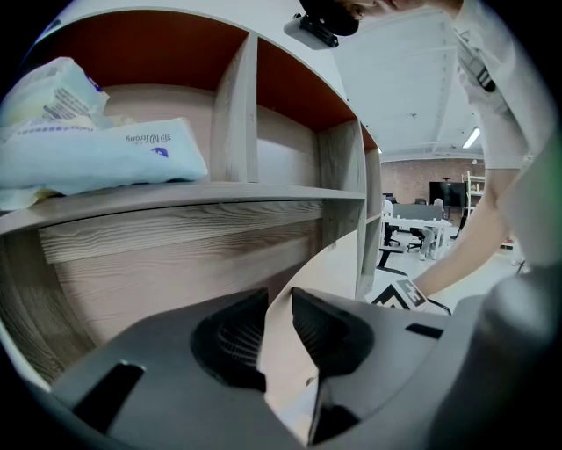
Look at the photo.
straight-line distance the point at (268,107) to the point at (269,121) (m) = 0.036
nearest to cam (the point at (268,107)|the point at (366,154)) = point at (268,107)
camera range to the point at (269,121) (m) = 0.246
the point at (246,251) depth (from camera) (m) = 0.242
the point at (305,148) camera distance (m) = 0.326
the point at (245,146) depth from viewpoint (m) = 0.095
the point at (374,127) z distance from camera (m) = 2.289
